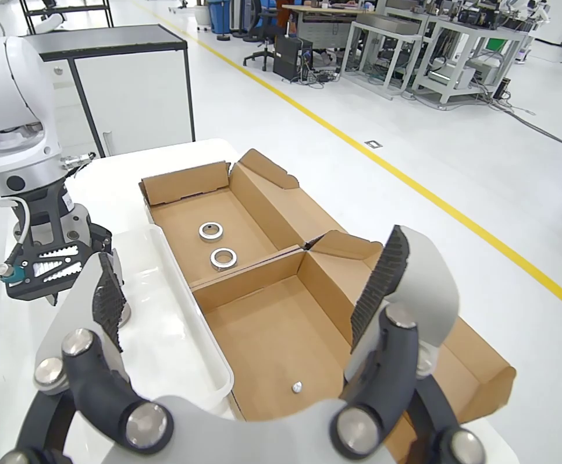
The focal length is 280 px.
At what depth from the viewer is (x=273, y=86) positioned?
10.841 ft

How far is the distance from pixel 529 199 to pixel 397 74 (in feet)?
8.348

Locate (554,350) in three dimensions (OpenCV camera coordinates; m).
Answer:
(1.248, 0.540, 1.271)

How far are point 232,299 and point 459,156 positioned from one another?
2714mm

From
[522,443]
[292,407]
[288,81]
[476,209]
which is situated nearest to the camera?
[292,407]

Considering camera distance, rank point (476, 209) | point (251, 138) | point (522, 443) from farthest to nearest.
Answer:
point (251, 138) > point (476, 209) > point (522, 443)

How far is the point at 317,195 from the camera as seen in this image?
1.886m

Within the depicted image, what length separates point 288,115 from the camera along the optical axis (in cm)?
274.8

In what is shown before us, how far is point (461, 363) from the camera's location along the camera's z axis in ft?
1.661

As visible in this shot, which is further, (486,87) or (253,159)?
(486,87)

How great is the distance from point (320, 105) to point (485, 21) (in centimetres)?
203.7

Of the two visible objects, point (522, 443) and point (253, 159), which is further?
point (522, 443)

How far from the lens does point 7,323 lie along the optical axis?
0.396 m

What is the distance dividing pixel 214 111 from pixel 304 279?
2587 millimetres

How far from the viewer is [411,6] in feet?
12.051

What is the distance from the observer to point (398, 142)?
8.462 feet

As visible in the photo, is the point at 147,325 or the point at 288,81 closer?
the point at 147,325

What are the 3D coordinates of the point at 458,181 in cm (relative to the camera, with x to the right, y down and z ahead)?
(133.6, -38.2, 221.1)

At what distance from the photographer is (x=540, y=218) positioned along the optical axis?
1988 millimetres

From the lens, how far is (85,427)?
1.052 ft

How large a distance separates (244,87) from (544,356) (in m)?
3.398

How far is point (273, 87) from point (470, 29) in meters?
2.137

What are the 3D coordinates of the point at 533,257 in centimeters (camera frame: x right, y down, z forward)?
(148.5, 14.9, 169.3)
